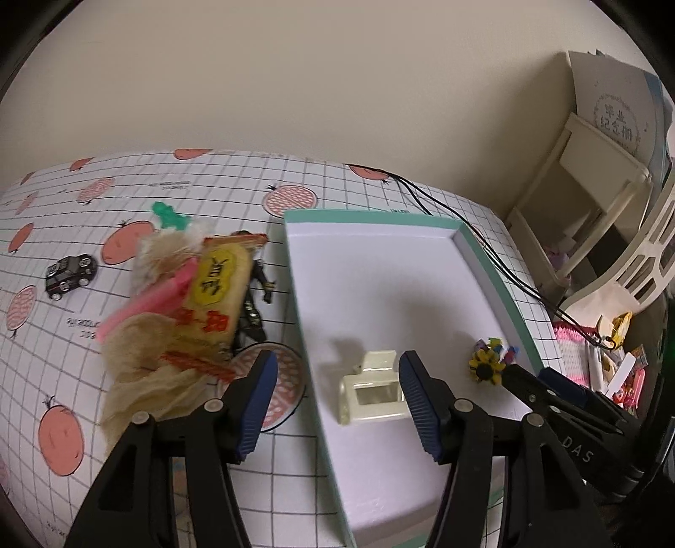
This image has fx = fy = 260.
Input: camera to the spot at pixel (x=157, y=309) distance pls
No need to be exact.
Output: 16 cm.
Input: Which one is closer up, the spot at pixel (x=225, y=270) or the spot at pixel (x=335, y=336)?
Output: The spot at pixel (x=225, y=270).
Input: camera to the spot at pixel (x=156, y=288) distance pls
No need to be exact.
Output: 16 cm.
